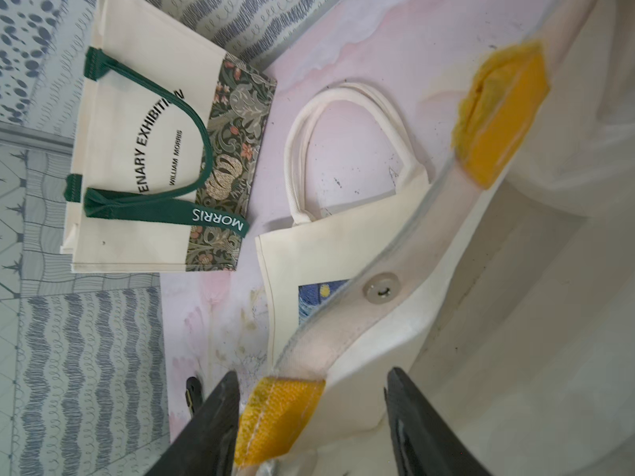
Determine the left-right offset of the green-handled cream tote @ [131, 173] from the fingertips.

Left: 26.1 centimetres

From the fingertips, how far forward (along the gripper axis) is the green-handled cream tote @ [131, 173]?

31.5 centimetres

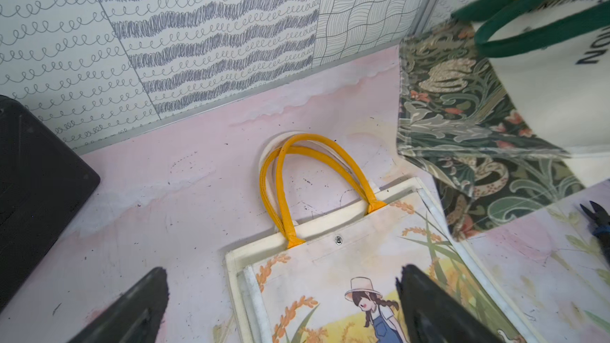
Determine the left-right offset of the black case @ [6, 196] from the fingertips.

Left: 34.1 centimetres

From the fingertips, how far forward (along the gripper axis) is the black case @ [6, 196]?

17.1 centimetres

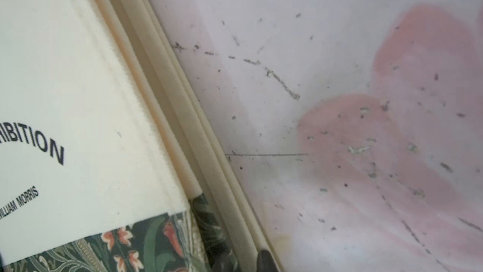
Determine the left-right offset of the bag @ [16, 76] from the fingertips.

Left: 11.6 centimetres

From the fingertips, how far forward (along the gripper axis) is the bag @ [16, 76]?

6.3 centimetres

